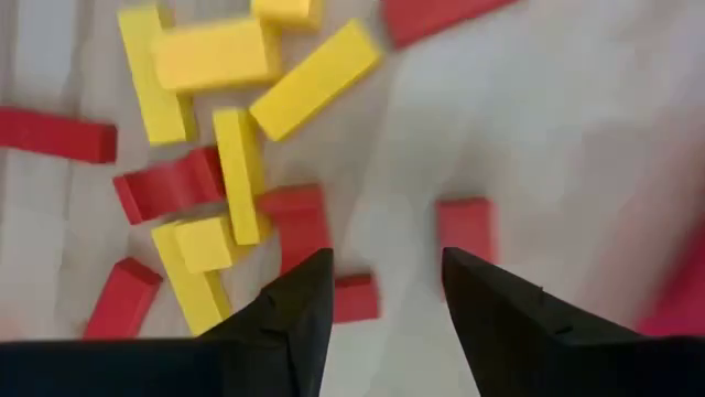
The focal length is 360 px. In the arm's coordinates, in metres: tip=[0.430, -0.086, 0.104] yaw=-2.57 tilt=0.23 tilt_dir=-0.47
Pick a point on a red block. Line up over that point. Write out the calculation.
Red block: pixel (133, 281)
Where the gripper would land: (392, 202)
Error right in the picture: about -0.167 m
Error up in the picture: about -0.054 m
Picture right, in the arm's axes = (cos(yaw), sin(yaw)) = (cos(-2.57), sin(-2.57)) = (-0.841, -0.541)
Picture up, in the arm's axes = (-sin(yaw), cos(yaw)) = (0.541, -0.841)
Move = error right * picture right + error up * picture up = -0.167 * (-0.841, -0.541) + (-0.054) * (0.541, -0.841) = (0.111, 0.136) m
Goal = tip + move = (0.430, -0.086) + (0.111, 0.136) = (0.541, 0.050) m
Length of the move = sqrt(0.111^2 + 0.136^2) = 0.176 m
Lined up before moving (within 0.02 m)? 0.176 >= 0.02, so no
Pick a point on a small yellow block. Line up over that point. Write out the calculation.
Small yellow block: pixel (240, 161)
Where the gripper would land: (392, 202)
Error right in the picture: about -0.083 m
Error up in the picture: about 0.025 m
Picture right, in the arm's axes = (cos(yaw), sin(yaw)) = (cos(-2.57), sin(-2.57)) = (-0.841, -0.541)
Picture up, in the arm's axes = (-sin(yaw), cos(yaw)) = (0.541, -0.841)
Move = error right * picture right + error up * picture up = -0.083 * (-0.841, -0.541) + 0.025 * (0.541, -0.841) = (0.083, 0.024) m
Goal = tip + move = (0.430, -0.086) + (0.083, 0.024) = (0.513, -0.062) m
Length of the move = sqrt(0.083^2 + 0.024^2) = 0.086 m
Lined up before moving (within 0.02 m)? 0.086 >= 0.02, so no
